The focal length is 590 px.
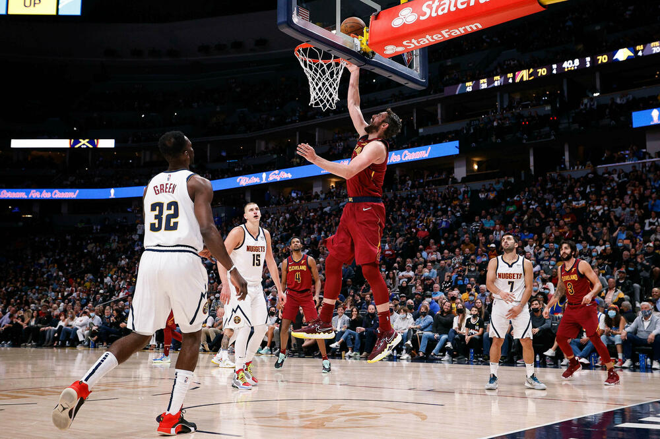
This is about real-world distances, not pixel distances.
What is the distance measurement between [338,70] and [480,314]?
682 cm

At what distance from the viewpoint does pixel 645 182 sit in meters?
18.3

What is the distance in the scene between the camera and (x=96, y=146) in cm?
3853

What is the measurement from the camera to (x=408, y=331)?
13836mm

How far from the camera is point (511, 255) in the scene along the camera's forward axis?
821 centimetres

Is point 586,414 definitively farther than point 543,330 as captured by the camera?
No

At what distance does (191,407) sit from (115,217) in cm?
3547

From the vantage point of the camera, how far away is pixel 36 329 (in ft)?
65.0

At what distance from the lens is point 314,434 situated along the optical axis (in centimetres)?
436

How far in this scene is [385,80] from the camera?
33.1 metres

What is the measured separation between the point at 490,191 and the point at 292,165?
513 inches

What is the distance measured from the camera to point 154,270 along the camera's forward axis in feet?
14.9

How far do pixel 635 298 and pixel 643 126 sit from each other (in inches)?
486

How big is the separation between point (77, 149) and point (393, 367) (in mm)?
35301

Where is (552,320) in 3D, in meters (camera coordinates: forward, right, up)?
(12.23, 4.60, -2.08)

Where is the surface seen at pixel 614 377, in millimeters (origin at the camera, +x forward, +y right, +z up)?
(8359, 4010, -2231)

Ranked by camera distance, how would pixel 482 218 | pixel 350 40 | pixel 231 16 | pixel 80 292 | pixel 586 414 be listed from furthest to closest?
pixel 231 16, pixel 80 292, pixel 482 218, pixel 350 40, pixel 586 414

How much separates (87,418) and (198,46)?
128ft

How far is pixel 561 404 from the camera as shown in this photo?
6.15 m

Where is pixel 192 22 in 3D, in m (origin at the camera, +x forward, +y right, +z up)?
(40.50, -9.41, 13.52)

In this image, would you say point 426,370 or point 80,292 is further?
point 80,292

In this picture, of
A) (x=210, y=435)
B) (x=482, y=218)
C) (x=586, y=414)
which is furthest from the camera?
(x=482, y=218)

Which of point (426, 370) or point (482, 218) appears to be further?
point (482, 218)
